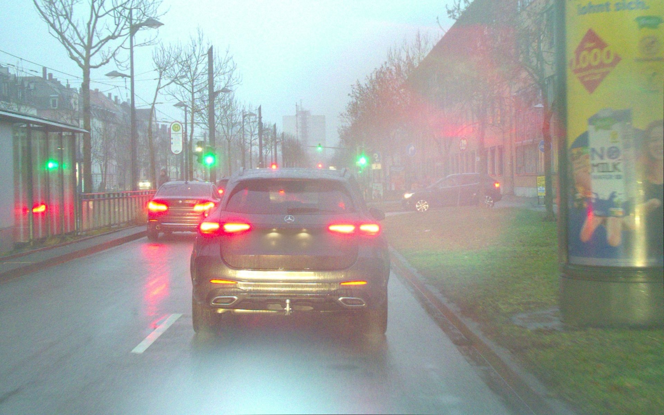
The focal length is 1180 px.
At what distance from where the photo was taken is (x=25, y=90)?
66895 mm

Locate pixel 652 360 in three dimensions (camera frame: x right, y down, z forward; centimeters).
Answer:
(235, 114, 862)

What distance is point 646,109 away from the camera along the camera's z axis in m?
10.6

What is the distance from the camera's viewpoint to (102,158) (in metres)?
30.4

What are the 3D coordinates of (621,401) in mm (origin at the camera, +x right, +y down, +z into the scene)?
(1784, 1205, 7254)

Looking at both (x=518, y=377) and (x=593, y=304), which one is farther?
(x=593, y=304)

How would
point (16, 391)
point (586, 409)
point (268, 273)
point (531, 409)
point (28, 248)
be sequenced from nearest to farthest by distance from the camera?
point (586, 409) < point (531, 409) < point (16, 391) < point (268, 273) < point (28, 248)

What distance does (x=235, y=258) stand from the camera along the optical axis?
10309mm

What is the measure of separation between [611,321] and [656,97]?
2.05 meters

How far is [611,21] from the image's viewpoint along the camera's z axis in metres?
10.8

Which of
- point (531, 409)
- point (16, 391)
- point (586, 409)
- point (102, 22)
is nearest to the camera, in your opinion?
point (586, 409)

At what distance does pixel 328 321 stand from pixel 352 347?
0.30 metres

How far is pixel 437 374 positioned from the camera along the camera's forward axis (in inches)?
397

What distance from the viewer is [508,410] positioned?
7925 millimetres

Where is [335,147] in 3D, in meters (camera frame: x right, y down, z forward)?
(0.05, -0.48, 10.30)

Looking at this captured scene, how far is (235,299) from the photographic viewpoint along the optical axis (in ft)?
33.7

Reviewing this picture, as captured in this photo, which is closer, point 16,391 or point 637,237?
point 16,391

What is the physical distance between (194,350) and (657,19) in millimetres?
5049

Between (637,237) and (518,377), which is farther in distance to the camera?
(637,237)

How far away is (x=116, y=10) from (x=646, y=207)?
20700 millimetres

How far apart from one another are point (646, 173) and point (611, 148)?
0.39m

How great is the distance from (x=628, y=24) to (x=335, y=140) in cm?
287

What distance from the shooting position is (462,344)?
10.3 meters
